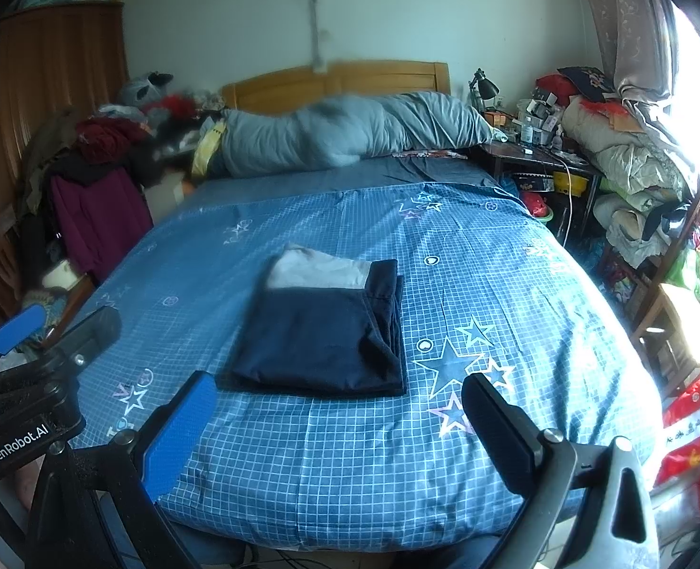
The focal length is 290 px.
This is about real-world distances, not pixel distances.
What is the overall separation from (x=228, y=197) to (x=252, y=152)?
0.995ft

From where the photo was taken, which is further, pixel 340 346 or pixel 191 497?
pixel 340 346

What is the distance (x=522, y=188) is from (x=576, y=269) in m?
0.936

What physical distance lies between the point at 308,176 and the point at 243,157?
0.368m

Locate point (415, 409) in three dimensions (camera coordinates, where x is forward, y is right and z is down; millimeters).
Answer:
(378, 94, 175)

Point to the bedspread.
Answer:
(508, 283)

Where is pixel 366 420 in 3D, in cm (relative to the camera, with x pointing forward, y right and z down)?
(37.2, 2.3, 18.6)

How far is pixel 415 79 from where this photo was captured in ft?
4.755

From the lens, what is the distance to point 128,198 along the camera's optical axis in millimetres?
1062

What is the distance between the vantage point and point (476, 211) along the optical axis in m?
0.847

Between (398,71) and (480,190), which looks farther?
(398,71)

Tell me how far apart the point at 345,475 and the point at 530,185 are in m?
1.569

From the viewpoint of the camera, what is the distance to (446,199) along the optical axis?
905mm

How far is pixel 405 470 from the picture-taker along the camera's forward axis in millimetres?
305

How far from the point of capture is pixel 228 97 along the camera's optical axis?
1.492 meters

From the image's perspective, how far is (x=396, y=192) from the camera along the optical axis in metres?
0.983

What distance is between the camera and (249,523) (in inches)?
10.32

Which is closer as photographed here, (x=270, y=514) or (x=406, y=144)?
(x=270, y=514)
